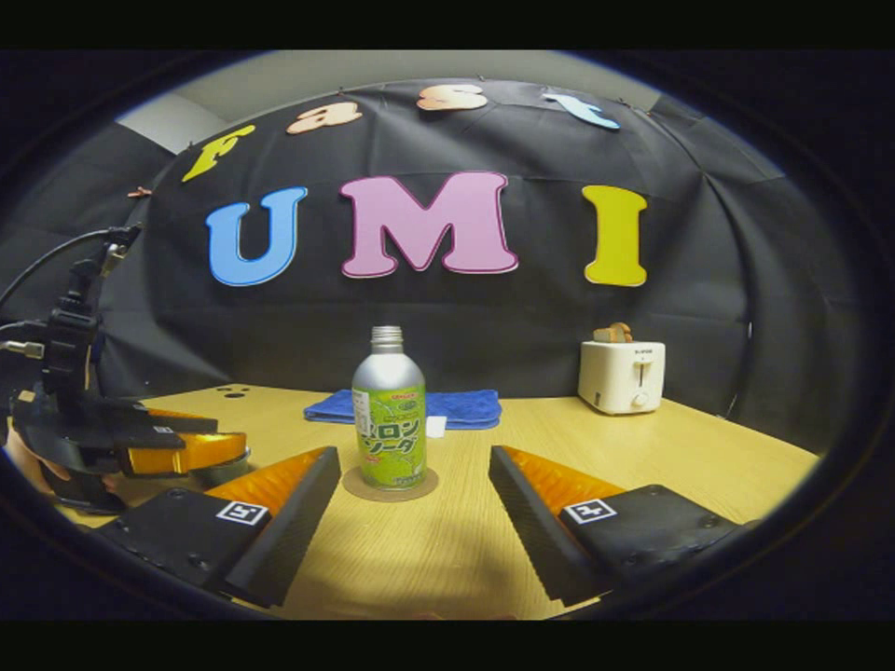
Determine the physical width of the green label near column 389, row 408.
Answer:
about 6.0 cm
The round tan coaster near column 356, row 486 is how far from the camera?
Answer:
about 27.3 cm
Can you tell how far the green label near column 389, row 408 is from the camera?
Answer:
about 23.5 cm
